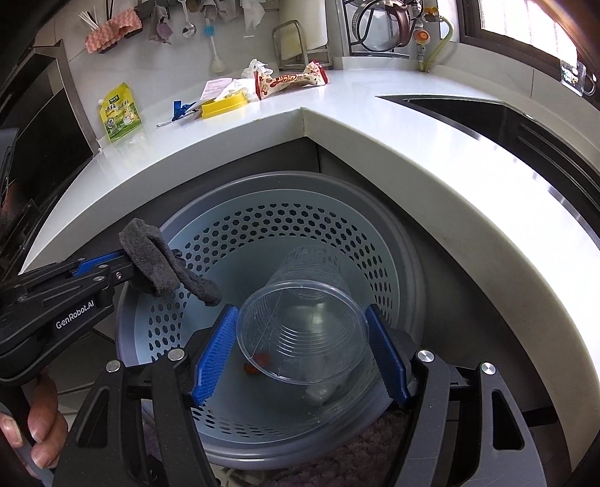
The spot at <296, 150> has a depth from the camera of 25.5 cm.
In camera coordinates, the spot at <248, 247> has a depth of 30.7 cm.
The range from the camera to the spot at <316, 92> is 25.9 cm.
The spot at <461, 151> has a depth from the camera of 12.1 cm.
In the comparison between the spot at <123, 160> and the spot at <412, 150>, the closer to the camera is the spot at <412, 150>.
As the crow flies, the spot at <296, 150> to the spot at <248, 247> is 14.1 cm.
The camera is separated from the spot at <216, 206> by 25.2 cm.
